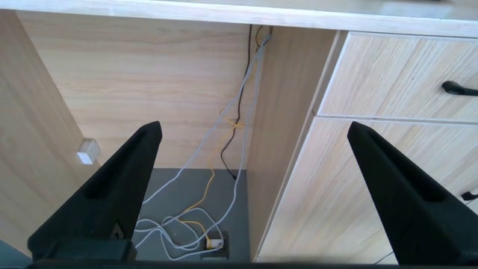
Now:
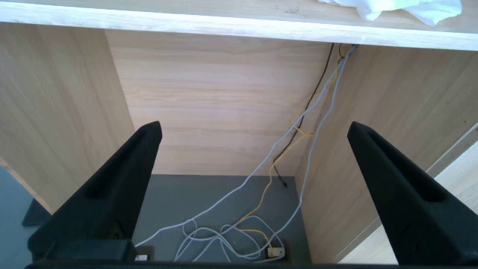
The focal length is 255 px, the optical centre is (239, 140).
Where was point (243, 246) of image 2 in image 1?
[183, 238]
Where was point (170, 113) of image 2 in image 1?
[107, 106]
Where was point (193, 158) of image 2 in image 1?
hidden
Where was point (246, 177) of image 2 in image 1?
[196, 170]
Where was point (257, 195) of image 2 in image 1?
[204, 188]
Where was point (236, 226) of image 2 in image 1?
[178, 218]
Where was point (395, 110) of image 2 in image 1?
[280, 95]
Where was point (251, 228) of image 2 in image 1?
[192, 219]
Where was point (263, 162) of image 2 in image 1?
[210, 155]
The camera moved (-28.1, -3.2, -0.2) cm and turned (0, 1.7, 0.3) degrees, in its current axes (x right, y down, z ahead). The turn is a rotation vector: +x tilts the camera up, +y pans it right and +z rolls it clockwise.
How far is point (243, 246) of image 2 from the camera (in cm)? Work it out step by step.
Same point in image 1: (183, 238)
Lens distortion: small
With the camera's turn undone = (183, 238) rotated by (0, -1.7, -0.3) degrees = (176, 239)
Disparity in x = 176 − 243 = -67 px
Pixels from centre = 176 − 239 = -63 px
Depth = (focal length × move right − pixels from centre × move ahead) ÷ disparity = (255 × (-28.1) − (-63) × (-0.2)) ÷ (-67) = (-7165.5 − 12.6) ÷ (-67) = -7178.1 ÷ (-67) = 107.1 cm
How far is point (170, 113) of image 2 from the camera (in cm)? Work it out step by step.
Same point in image 1: (107, 106)
Lens distortion: small
With the camera's turn undone = (107, 106) rotated by (0, -1.7, -0.3) degrees = (97, 106)
Disparity in x = 97 − 170 = -73 px
Pixels from centre = 97 − 239 = -142 px
Depth = (focal length × move right − pixels from centre × move ahead) ÷ disparity = (255 × (-28.1) − (-142) × (-0.2)) ÷ (-73) = (-7165.5 − 28.4) ÷ (-73) = -7193.9 ÷ (-73) = 98.5 cm
